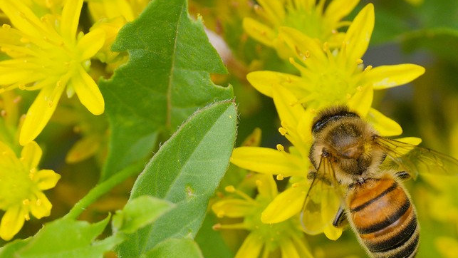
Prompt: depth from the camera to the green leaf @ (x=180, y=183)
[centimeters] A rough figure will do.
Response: Its depth is about 8 cm.

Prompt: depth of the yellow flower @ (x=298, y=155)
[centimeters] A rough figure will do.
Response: Its depth is about 9 cm.

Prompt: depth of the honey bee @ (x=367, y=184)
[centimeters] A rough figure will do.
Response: Its depth is about 9 cm.

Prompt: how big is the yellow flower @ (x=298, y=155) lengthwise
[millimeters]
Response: I'd say 12 mm.

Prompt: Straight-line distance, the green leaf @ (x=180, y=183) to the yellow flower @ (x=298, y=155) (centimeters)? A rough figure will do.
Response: ~1 cm

